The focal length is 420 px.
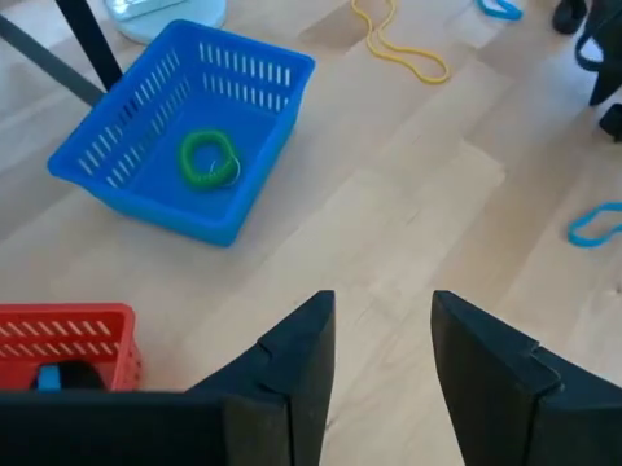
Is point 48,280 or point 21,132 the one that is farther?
point 21,132

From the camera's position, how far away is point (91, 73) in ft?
1.218

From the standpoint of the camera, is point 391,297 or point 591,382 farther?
point 391,297

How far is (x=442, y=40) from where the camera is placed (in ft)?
1.350

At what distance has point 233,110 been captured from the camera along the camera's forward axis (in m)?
0.351

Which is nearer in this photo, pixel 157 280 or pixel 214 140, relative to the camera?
pixel 157 280

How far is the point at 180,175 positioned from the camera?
0.317 m

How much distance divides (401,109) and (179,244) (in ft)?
0.706

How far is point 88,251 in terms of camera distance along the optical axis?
0.947 feet

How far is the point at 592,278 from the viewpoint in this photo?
0.286 meters

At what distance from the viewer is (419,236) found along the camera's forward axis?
30.0 centimetres

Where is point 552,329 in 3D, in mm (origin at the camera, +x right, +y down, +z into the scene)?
(162, 65, 268)

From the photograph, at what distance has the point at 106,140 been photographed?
28.3 centimetres

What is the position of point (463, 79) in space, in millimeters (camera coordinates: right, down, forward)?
(144, -145, 385)

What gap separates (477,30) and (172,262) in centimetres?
37.5

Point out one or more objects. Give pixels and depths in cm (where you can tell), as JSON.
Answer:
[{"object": "yellow band", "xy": [398, 52]}, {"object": "blue basket", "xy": [171, 130], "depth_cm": 33.7}]

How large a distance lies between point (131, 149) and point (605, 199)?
0.367 metres

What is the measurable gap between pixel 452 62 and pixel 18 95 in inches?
14.88
